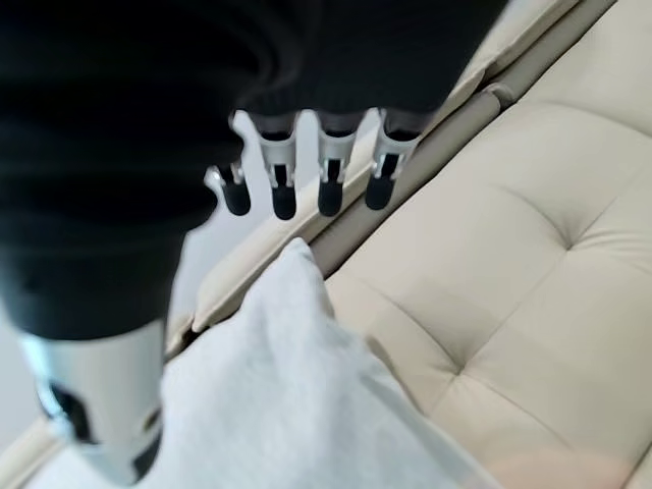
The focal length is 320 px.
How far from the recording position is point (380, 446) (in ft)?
0.681

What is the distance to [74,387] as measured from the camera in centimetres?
6.3

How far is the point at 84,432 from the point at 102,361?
0.019 meters

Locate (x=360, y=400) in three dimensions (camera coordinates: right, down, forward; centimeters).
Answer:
(3.4, 9.6, 22.0)

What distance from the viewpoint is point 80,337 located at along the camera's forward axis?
0.190ft

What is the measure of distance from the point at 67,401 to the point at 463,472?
0.229 metres

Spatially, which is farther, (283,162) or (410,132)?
(283,162)

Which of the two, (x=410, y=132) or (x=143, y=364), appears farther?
(x=410, y=132)

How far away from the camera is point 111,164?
0.046m

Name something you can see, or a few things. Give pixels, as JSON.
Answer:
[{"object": "grey cushion", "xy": [284, 388]}]

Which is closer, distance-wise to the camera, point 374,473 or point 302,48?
point 302,48

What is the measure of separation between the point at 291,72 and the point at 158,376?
0.237 feet

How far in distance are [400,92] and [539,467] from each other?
277 millimetres

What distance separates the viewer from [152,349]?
2.70 inches

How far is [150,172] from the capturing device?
0.165ft

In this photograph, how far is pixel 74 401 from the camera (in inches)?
2.51

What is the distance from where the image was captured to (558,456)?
0.230m

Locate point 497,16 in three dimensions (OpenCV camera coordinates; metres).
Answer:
(0.039, -0.051, 0.067)
